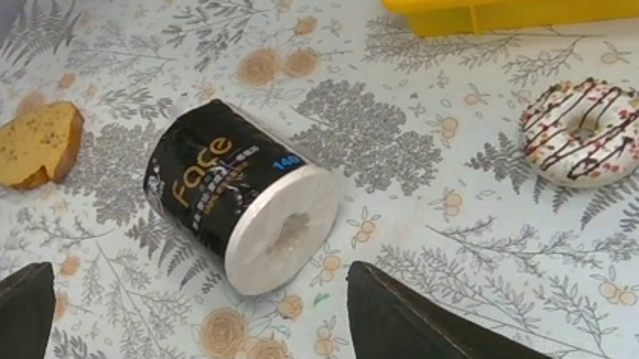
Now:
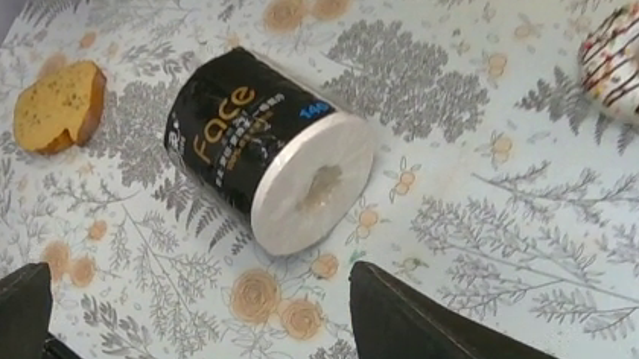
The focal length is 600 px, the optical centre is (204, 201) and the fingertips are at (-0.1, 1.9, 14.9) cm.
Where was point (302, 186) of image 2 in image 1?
[273, 232]
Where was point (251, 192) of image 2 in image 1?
[226, 235]
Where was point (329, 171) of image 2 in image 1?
[298, 218]
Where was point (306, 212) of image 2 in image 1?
[275, 256]
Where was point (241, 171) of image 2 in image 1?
[217, 215]
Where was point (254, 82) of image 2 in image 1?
[232, 134]
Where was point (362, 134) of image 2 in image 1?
[329, 185]
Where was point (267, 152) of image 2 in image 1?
[242, 200]
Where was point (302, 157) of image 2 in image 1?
[274, 205]
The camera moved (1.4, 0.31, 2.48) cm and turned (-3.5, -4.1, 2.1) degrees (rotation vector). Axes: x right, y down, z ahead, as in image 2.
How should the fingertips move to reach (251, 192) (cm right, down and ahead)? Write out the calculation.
Same point in image 1: (226, 235)
Lens distortion: small
With the camera's turn undone = (226, 235) rotated by (3.5, 4.1, -2.1) degrees = (270, 197)
Shift in x = 270 - 251 = 19 px
Pixels from centre = 270 - 204 = 66 px
Depth = (focal length × move right - pixels from centre × move ahead) / shift = (600 × 1.4 - 66 × 2.48) / 19 = (840 - 163.68) / 19 = 676.32 / 19 = 35.6 cm
Right of the camera = (x - centre x) × depth / focal length = (251 - 204) × 35.6 / 600 = 2.8 cm
Down from the camera = (y - centre y) × depth / focal length = (192 - 201) × 35.6 / 600 = -0.5 cm
From the fingertips = (right, down, depth) - fingertips = (2.8, -0.5, 35.6) - (-0.1, 1.9, 14.9) = (2.9, -2.4, 20.7) cm
Between the fingers? no
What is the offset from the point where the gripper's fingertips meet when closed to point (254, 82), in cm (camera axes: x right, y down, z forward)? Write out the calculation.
Same point in image 1: (232, 134)
Lens distortion: small
With the camera's turn undone = (232, 134) rotated by (3.5, 4.1, -2.1) degrees = (272, 94)
Shift in x = 272 - 254 = 18 px
Pixels from centre = 272 - 204 = 68 px
Depth = (focal length × move right - pixels from centre × move ahead) / shift = (600 × 1.4 - 68 × 2.48) / 18 = (840 - 168.64) / 18 = 671.36 / 18 = 37.3 cm
Right of the camera = (x - centre x) × depth / focal length = (254 - 204) × 37.3 / 600 = 3.1 cm
Down from the camera = (y - centre y) × depth / focal length = (82 - 201) × 37.3 / 600 = -7.4 cm
From the fingertips = (right, down, depth) - fingertips = (3.1, -7.4, 37.3) - (-0.1, 1.9, 14.9) = (3.2, -9.3, 22.4) cm
Between the fingers? no
